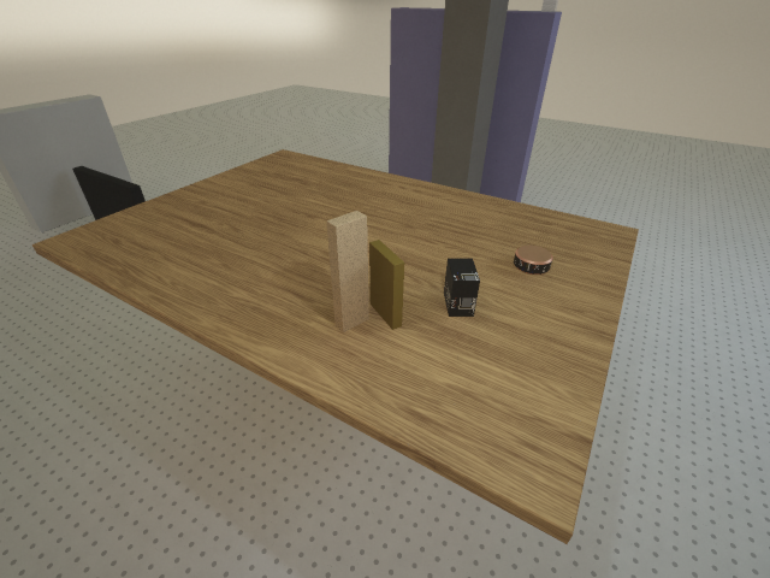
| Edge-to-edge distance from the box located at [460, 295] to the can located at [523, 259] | 163 mm |
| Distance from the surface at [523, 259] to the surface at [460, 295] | 242 mm |
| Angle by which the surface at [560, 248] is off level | 0 deg |
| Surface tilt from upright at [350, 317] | 0 deg |
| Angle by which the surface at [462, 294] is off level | 90 deg |
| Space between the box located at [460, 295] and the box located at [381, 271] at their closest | 100 mm |
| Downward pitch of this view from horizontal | 36 deg |
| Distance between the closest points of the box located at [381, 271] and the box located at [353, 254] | 25 mm |
